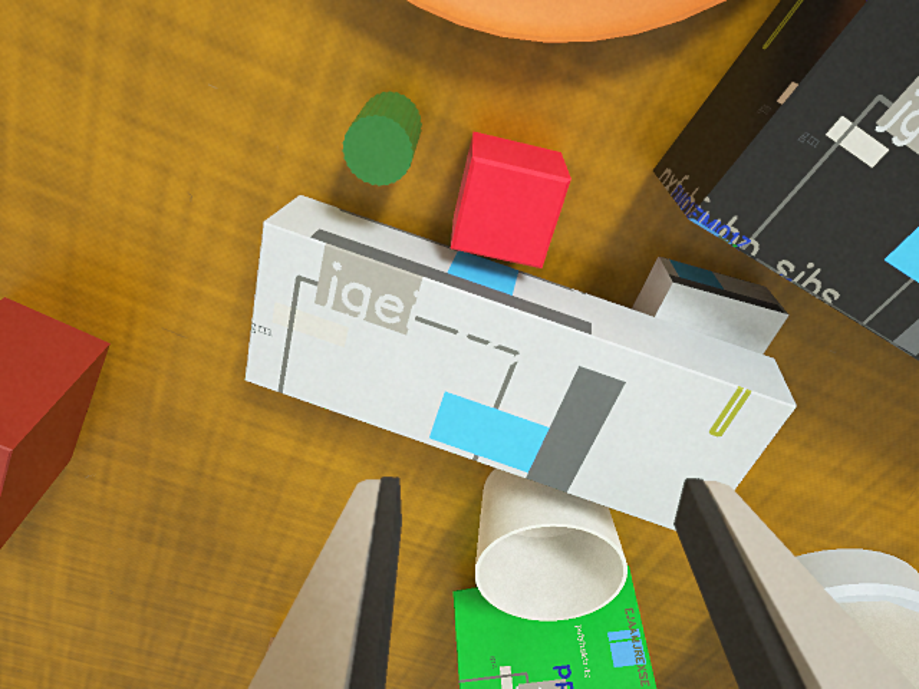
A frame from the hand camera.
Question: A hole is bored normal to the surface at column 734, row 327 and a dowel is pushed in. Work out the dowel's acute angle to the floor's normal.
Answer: around 0 deg

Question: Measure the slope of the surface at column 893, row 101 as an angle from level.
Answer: around 0 deg

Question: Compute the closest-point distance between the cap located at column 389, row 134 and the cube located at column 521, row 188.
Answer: around 1.4 centimeters

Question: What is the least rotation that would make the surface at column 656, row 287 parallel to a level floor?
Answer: around 90 deg

